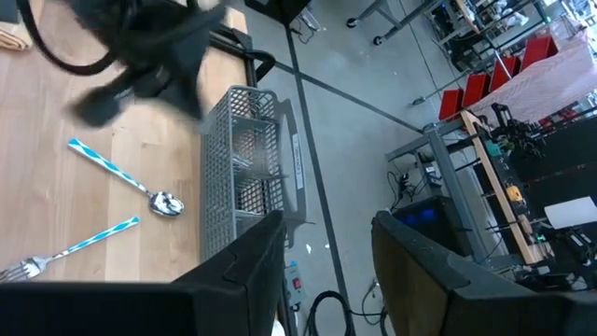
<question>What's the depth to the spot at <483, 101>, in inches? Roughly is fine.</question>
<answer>I'd say 130 inches.</answer>
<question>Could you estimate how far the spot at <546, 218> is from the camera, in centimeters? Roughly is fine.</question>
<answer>About 206 centimeters from the camera.</answer>
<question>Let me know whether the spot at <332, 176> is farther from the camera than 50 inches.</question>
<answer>Yes</answer>
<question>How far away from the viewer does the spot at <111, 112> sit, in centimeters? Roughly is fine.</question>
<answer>25 centimeters from the camera.</answer>
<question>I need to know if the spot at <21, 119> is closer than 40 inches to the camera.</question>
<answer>Yes</answer>
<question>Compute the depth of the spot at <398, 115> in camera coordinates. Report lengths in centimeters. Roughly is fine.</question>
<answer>It's about 359 centimeters away.</answer>
